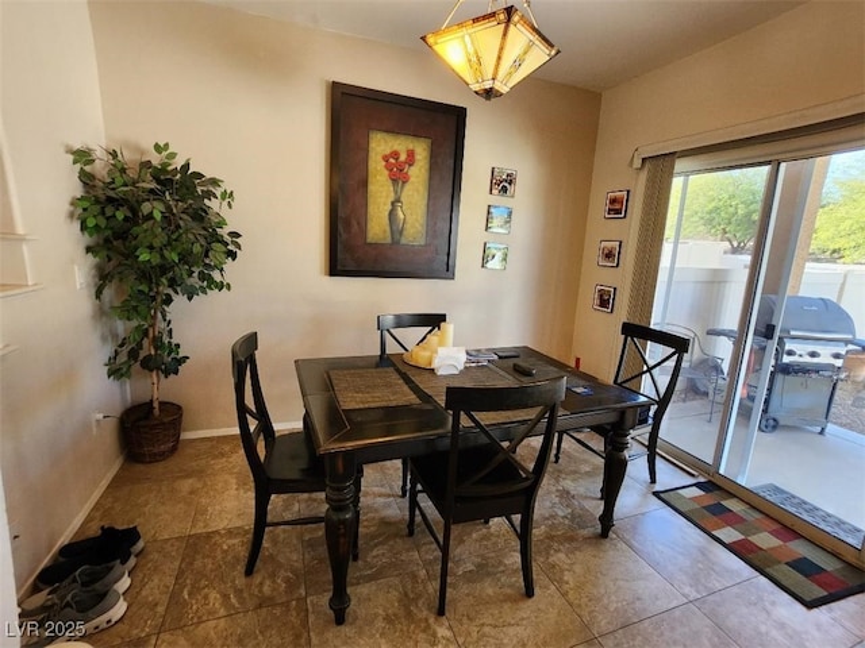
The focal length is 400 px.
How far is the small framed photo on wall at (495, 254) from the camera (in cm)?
325.2
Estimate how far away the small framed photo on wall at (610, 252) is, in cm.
323.7
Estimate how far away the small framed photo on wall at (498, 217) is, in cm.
319.7
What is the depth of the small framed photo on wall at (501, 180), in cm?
314.6
